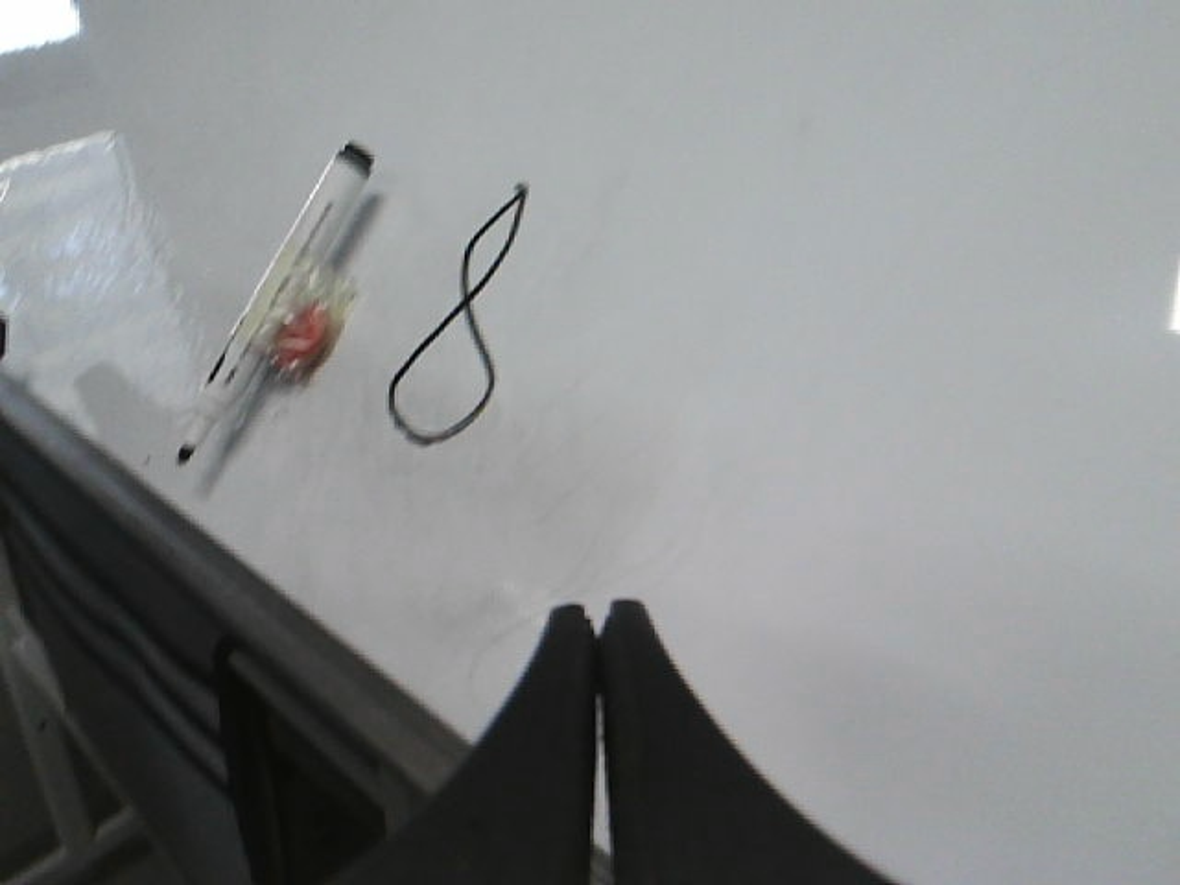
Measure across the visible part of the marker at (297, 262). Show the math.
True span: about 15.2 cm
Edges: (182, 461), (363, 150)
Span in pixels = sqrt((363 - 182)^2 + (461 - 150)^2) = 360 px
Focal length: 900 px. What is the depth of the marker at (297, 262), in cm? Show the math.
Distance from the camera = focal length * true span / span in pixels = 900 * 15.2 / 360 = 38.0 cm
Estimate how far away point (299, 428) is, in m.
0.36
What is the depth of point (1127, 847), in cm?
18.3
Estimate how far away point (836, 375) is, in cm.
24.6
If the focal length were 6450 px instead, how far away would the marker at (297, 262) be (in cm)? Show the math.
Distance from the camera = focal length * true span / span in pixels = 6450 * 15.2 / 360 = 272.3 cm
